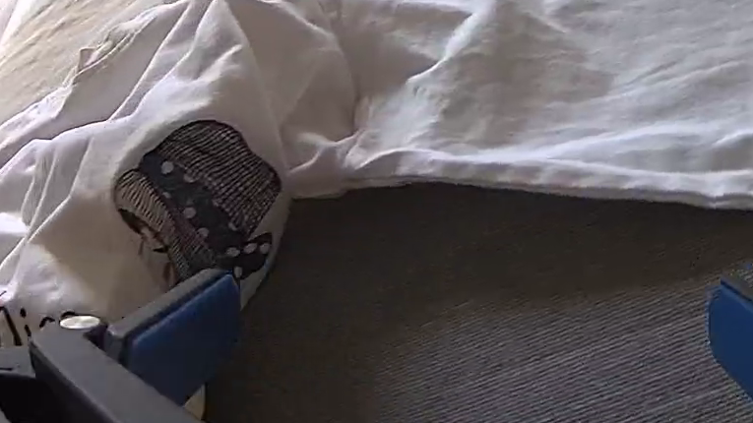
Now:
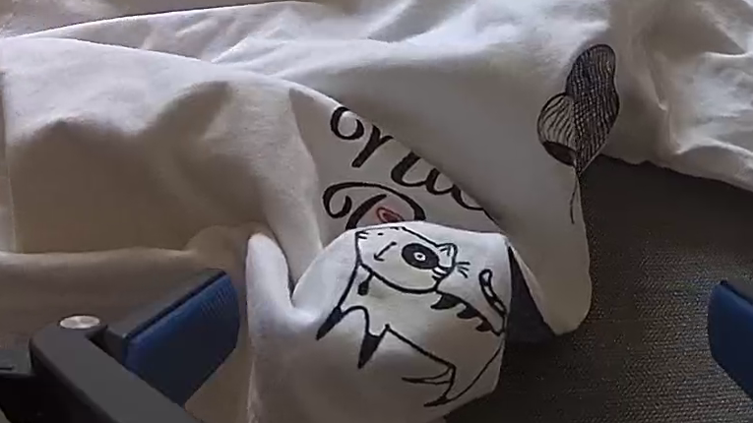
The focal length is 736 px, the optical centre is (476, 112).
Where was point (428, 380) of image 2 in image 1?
out of view
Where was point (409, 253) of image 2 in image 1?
hidden
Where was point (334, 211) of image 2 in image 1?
hidden
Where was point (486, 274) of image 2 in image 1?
hidden
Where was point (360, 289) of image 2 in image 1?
hidden
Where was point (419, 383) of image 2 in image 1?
out of view
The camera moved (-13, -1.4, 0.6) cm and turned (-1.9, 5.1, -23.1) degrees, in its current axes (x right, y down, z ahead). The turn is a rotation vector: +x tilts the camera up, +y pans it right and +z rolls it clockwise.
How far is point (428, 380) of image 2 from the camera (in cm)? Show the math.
Same point in image 1: out of view, so can't triangulate
Estimated depth ≈ 14.1 cm
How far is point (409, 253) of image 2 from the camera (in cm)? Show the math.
Same point in image 1: hidden, so can't triangulate
Estimated depth ≈ 15.5 cm
